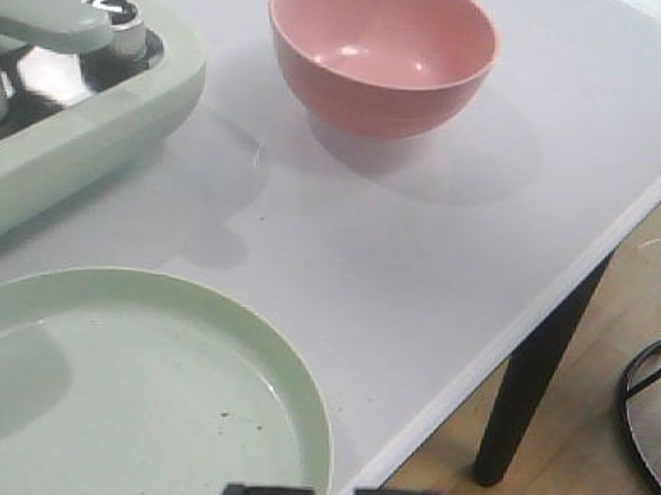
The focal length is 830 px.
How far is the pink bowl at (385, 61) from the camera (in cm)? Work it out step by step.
Physical size ≈ 13.1 cm
Opposite edges: (278, 63), (492, 63)
Apparent size = 492 - 278 = 214 px
Distance from the camera = focal length × physical size / apparent size = 830 × 13.1 / 214 = 50.8 cm
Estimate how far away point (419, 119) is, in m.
0.472
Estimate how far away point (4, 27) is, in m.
0.377
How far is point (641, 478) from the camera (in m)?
1.383
